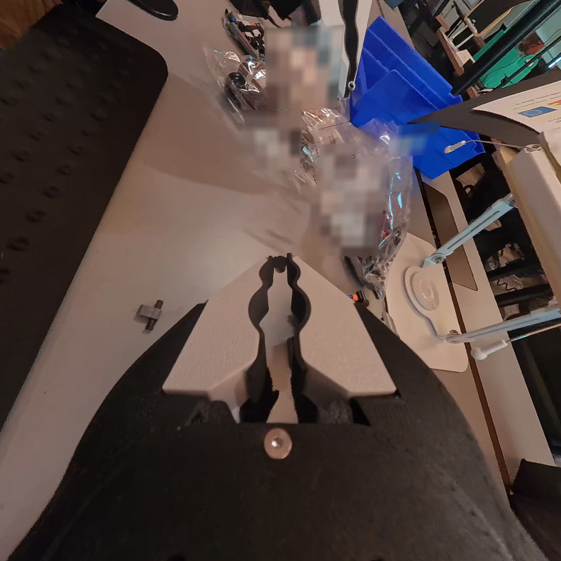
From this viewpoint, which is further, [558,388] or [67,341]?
[558,388]

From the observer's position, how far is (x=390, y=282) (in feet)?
1.122

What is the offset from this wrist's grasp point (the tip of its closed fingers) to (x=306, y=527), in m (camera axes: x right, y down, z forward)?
(0.004, 0.056, -0.113)

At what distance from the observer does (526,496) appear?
0.295 meters

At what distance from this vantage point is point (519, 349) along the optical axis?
0.969 metres

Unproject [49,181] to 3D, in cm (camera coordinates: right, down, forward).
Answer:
(-16.3, -7.0, 16.6)

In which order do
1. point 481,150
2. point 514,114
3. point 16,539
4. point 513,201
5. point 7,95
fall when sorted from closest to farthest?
point 16,539
point 7,95
point 513,201
point 514,114
point 481,150

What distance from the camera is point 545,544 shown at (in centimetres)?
27.2

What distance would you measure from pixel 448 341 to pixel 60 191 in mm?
458

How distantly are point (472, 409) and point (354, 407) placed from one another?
39.9 centimetres

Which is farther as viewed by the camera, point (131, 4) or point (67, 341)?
point (131, 4)

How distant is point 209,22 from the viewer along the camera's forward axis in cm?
36.0

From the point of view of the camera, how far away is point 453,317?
387 mm

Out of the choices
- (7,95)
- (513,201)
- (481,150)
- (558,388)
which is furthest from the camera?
(558,388)

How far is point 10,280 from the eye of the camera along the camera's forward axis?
13.8 centimetres

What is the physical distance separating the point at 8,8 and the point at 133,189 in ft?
0.921

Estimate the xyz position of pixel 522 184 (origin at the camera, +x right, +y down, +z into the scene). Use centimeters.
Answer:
(26.2, -10.4, 25.5)

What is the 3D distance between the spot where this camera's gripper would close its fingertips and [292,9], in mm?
206

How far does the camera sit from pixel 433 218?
0.500 meters

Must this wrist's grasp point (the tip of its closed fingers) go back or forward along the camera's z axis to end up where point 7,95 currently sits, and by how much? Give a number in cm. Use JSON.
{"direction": "forward", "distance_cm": 1.9}

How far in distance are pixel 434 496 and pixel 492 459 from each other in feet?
1.393

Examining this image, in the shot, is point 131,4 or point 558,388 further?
point 558,388

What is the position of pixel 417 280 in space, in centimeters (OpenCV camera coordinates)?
(21.2, 0.0, 36.4)

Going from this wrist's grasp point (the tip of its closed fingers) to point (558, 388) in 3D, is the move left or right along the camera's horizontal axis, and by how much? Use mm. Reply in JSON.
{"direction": "right", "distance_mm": 1021}

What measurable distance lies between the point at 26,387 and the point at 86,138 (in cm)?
18.4

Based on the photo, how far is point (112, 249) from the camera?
0.615ft

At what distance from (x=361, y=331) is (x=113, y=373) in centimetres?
16.9
